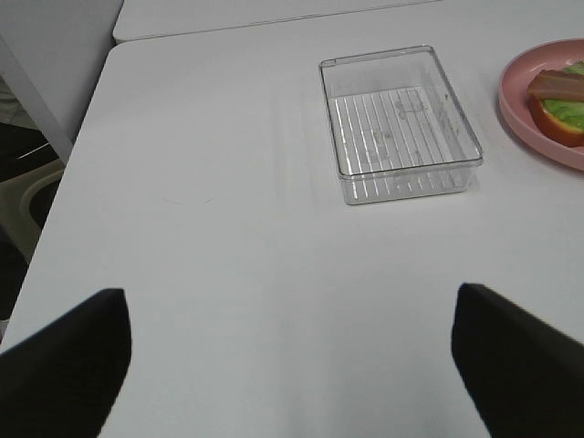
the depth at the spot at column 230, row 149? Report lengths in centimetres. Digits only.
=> 52.3
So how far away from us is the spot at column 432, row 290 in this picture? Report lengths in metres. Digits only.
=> 0.382
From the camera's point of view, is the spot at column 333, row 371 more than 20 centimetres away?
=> Yep
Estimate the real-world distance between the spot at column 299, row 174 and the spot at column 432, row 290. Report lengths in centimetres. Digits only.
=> 18.3
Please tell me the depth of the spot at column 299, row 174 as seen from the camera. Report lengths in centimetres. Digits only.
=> 48.5
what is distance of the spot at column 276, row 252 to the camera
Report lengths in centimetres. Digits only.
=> 42.4
